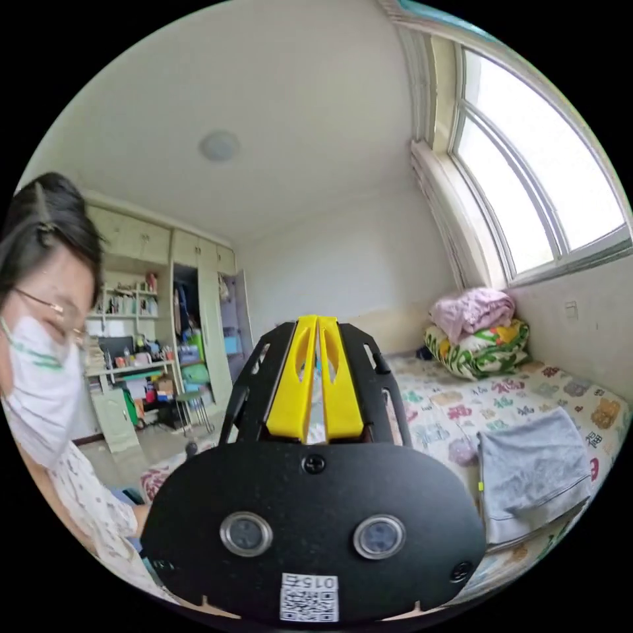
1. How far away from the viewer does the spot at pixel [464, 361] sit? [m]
1.50
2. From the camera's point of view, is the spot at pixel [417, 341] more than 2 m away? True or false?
True.
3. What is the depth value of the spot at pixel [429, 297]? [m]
2.69
